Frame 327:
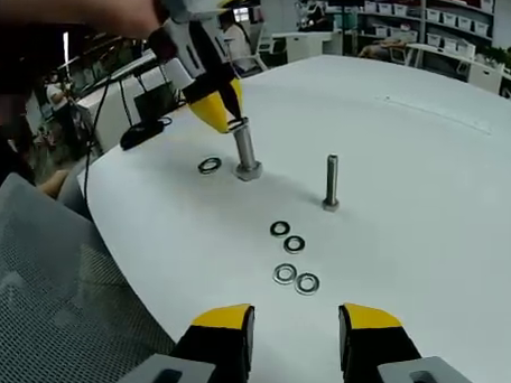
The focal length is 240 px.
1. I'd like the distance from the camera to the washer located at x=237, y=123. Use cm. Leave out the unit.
26.1
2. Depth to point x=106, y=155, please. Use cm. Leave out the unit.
49.3
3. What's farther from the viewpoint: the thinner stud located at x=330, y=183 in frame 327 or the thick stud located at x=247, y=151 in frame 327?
thick stud
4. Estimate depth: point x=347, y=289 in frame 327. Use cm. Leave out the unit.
16.7
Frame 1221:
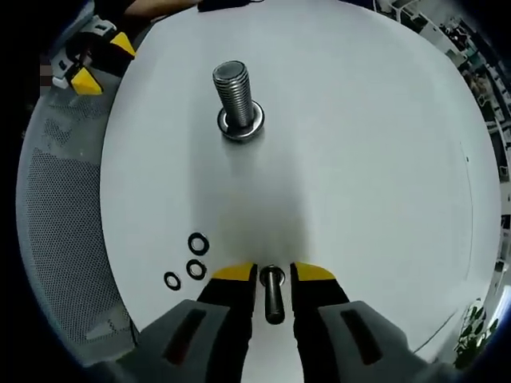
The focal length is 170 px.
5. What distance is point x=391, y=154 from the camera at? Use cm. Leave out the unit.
13.4
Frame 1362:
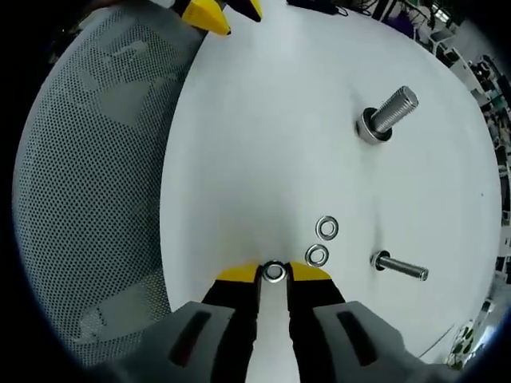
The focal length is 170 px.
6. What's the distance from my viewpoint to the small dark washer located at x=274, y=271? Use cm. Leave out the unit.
12.3
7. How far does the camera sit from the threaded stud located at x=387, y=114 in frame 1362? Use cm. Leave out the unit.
9.9
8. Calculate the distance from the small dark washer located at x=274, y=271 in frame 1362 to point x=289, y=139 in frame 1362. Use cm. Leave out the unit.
11.0
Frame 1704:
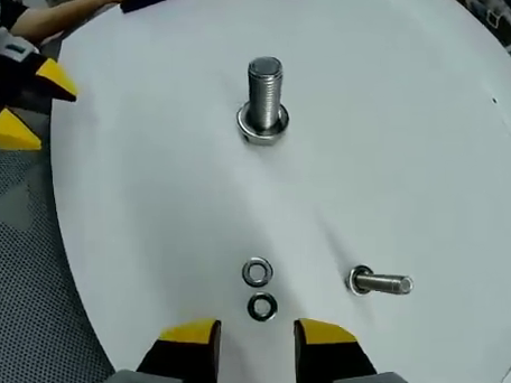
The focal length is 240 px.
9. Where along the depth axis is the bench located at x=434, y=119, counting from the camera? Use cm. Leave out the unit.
19.1
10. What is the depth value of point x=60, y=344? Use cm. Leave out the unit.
11.1
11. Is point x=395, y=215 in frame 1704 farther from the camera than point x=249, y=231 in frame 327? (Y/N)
N
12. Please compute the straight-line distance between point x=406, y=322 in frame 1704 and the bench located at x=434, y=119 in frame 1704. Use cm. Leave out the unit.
20.1
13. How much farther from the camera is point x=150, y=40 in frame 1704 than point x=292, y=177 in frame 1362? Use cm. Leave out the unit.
9.8
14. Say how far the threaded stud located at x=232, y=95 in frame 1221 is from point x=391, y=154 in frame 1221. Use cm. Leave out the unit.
15.7
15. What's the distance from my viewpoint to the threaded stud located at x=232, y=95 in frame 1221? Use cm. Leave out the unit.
8.4
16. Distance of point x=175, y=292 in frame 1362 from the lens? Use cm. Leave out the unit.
11.9
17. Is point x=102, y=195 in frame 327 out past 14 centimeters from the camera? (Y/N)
Y
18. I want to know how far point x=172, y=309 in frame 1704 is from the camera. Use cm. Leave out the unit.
14.1
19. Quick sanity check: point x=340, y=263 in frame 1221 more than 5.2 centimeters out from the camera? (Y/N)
Y
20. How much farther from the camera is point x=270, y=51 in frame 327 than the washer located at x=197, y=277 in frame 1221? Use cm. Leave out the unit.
297.5
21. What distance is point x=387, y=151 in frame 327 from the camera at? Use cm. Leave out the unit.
30.0
